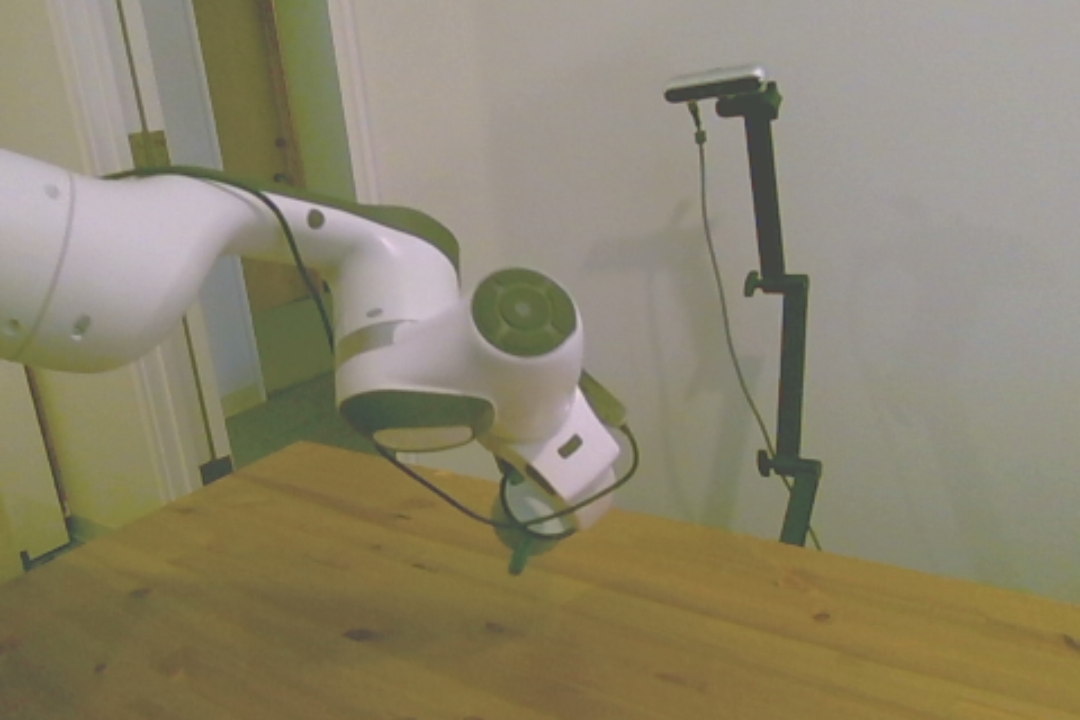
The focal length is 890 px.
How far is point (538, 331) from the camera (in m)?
0.570
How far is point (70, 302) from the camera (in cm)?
44.5
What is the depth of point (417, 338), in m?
0.597
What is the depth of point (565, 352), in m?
0.580
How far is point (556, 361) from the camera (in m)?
0.575
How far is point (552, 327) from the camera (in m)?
0.573
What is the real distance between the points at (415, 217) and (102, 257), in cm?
26.1
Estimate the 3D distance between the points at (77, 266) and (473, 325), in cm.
24.3
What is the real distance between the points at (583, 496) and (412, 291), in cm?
22.1
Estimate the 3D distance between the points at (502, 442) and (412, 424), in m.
0.111
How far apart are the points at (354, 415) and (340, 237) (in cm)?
12.5
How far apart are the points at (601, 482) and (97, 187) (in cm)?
43.8
